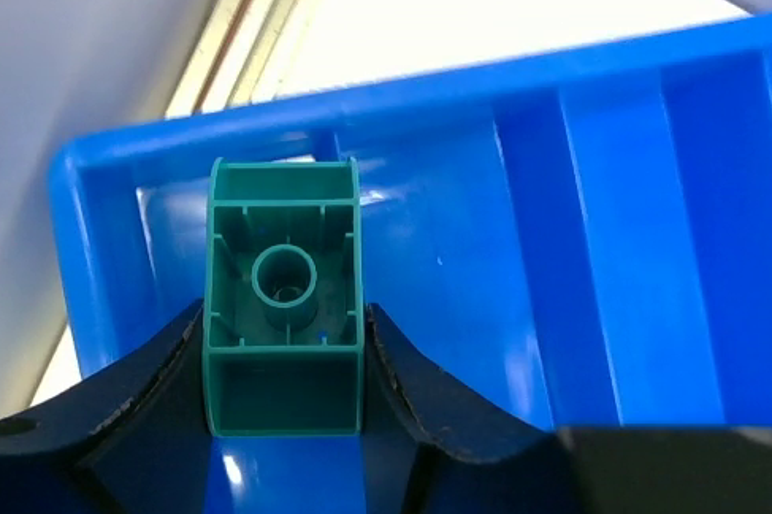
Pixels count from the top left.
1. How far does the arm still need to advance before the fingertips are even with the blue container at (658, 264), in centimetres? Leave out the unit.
9.1
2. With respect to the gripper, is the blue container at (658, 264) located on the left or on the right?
right
